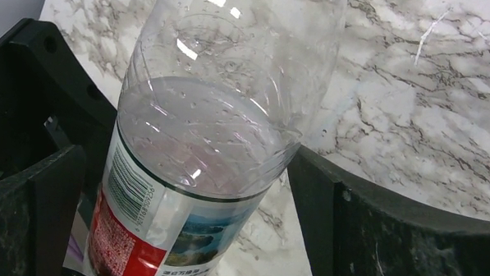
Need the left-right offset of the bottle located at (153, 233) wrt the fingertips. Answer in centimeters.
left 1.0cm

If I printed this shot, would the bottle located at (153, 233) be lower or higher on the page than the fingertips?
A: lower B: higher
A: lower

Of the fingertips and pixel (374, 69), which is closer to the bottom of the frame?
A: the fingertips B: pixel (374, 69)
A: the fingertips

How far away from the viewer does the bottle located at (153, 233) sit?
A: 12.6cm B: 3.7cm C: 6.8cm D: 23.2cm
A: 12.6cm

